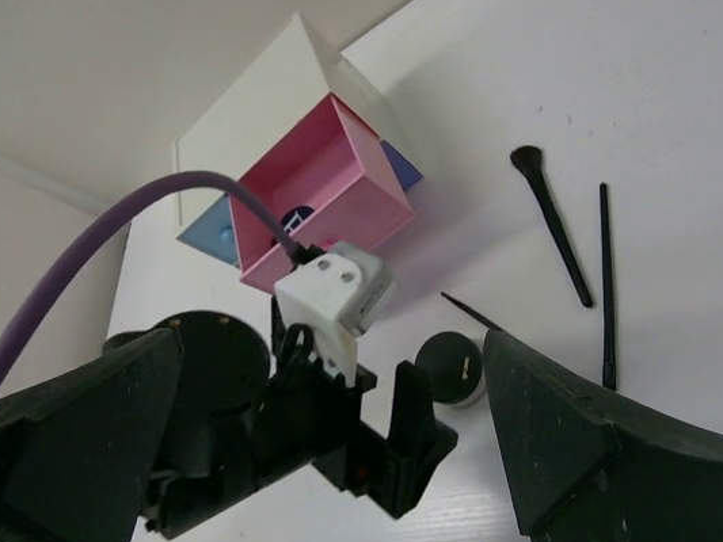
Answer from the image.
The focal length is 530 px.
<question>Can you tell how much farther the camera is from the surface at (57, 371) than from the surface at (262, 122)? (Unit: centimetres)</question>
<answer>37.7</answer>
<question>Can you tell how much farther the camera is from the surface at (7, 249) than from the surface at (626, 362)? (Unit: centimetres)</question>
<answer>53.7</answer>
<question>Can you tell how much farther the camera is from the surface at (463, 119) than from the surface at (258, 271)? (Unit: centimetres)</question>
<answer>12.5</answer>
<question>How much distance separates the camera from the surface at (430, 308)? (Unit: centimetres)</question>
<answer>51.6</answer>
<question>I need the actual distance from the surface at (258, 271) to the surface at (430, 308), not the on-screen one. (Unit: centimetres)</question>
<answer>16.9</answer>
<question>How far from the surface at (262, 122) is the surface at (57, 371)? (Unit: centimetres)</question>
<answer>66.2</answer>
